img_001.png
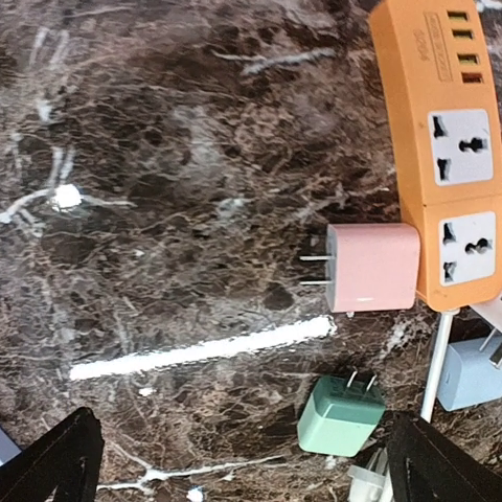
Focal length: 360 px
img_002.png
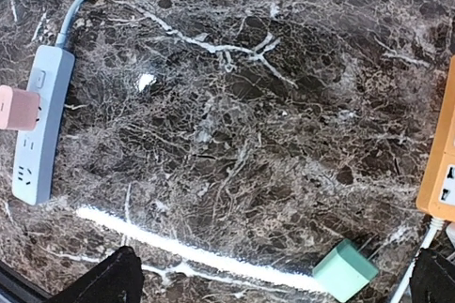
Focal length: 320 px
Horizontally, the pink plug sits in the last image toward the left.
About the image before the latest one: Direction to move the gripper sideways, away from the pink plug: left.
